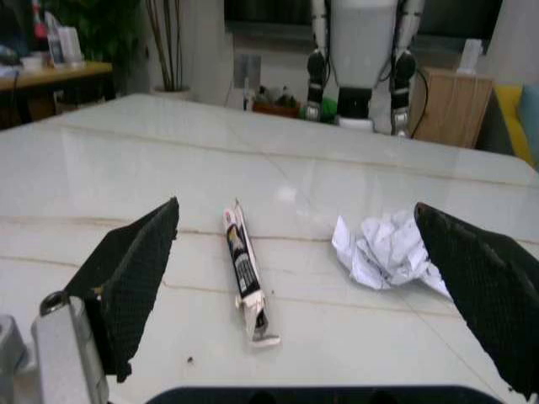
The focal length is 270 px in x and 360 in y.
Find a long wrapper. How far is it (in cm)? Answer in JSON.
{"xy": [246, 282], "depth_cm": 30.2}
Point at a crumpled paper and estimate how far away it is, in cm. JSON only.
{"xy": [389, 249], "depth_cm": 34.5}
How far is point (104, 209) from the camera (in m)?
0.449
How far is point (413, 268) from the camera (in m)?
0.323
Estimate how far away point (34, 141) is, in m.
0.649
